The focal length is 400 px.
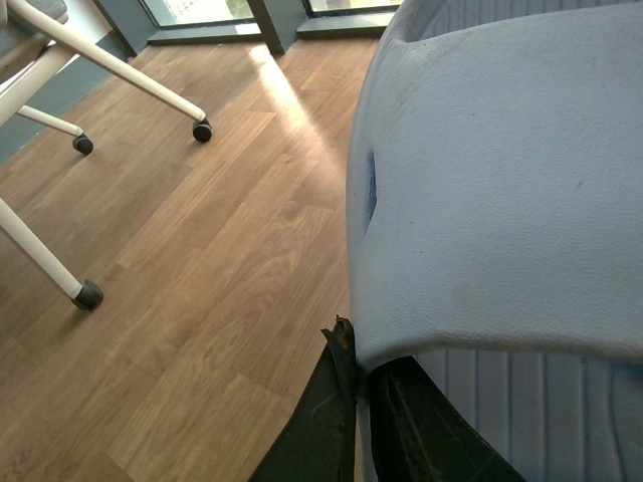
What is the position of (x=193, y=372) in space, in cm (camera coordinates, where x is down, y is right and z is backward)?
(20.8, -21.2, -66.4)

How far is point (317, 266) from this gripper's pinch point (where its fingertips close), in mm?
614

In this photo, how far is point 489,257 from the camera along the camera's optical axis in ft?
0.209

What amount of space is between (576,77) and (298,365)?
1.912 ft

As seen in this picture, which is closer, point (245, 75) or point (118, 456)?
point (118, 456)

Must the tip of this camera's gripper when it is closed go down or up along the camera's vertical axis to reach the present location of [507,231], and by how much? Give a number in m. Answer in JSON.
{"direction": "up", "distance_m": 0.024}

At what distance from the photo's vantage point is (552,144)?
0.067 meters

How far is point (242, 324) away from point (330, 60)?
866 millimetres

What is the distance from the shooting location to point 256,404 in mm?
591

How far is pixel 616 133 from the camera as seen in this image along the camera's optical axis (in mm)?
64

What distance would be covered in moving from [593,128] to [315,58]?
1293 mm

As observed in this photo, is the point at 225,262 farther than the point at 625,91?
Yes

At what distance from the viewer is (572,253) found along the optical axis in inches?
2.35

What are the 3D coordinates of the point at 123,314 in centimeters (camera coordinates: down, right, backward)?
(13.6, -39.8, -80.2)

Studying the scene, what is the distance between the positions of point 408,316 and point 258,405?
1.893ft

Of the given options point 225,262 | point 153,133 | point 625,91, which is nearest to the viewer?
point 625,91

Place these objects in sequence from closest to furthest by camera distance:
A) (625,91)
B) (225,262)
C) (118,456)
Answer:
(625,91), (118,456), (225,262)

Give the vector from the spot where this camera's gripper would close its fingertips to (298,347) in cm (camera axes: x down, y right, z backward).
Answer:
(13.6, -4.4, -52.5)

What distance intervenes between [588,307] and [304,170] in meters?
0.860

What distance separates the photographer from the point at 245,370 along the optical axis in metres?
0.634

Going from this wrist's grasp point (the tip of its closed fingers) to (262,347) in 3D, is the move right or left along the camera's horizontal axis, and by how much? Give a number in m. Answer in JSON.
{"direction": "left", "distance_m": 0.103}

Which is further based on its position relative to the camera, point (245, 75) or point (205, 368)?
point (245, 75)

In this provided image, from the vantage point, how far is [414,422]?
65 millimetres

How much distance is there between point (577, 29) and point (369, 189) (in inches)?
2.01

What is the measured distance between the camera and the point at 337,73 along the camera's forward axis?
112.3 cm

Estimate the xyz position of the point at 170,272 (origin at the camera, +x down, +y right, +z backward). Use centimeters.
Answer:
(5.3, -31.2, -83.0)

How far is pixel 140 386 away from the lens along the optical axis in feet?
2.246
